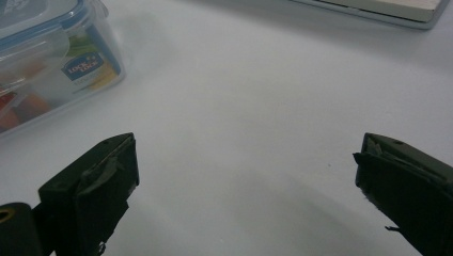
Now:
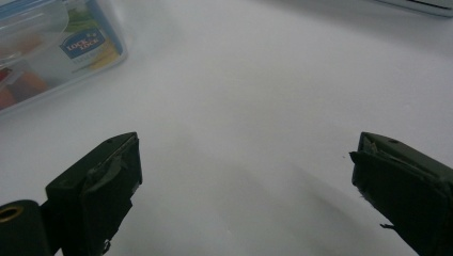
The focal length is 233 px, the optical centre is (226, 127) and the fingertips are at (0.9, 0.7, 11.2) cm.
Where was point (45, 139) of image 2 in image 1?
[47, 157]
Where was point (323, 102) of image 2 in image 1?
[311, 113]
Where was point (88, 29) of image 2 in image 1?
[87, 53]
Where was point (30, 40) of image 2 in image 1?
[34, 65]
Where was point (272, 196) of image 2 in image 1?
[267, 203]
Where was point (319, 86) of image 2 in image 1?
[308, 98]
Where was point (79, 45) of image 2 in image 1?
[79, 67]
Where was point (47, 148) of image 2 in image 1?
[49, 166]
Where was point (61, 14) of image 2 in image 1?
[63, 41]
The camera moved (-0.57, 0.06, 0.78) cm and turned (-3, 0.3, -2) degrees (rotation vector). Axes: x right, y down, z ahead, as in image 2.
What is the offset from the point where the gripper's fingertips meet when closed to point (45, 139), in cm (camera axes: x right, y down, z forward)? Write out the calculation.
In image 1: (47, 157)
Lens distortion: small
Without the rotation = (47, 157) rotated by (3, -0.3, 2) degrees = (45, 139)
Shift in x = 45 − 45 = 0 px, too small to triangulate
Depth ≈ 16.9 cm
Right of the camera ≈ -13.3 cm
Down from the camera ≈ 0.8 cm
From the fingertips = (right, down, depth) − fingertips = (-13.3, 0.8, 16.9) − (0.9, 0.7, 11.2) = (-14.2, 0.1, 5.7) cm
If I closed now, would that point be between the fingertips? no
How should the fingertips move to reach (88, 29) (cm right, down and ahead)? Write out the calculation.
In image 1: (87, 53)
Lens distortion: small
Without the rotation = (87, 53) rotated by (3, -0.3, 2) degrees = (86, 34)
Shift in y = 34 − 29 = 5 px, too small to triangulate
Depth ≈ 16.7 cm
Right of the camera = (x − centre x) × depth / focal length = (88 − 226) × 16.7 / 233 = -9.9 cm
Down from the camera = (y − centre y) × depth / focal length = (29 − 127) × 16.7 / 233 = -7.0 cm
From the fingertips = (right, down, depth) − fingertips = (-9.9, -7.0, 16.7) − (0.9, 0.7, 11.2) = (-10.8, -7.7, 5.5) cm
If I closed now, would that point be between the fingertips? no
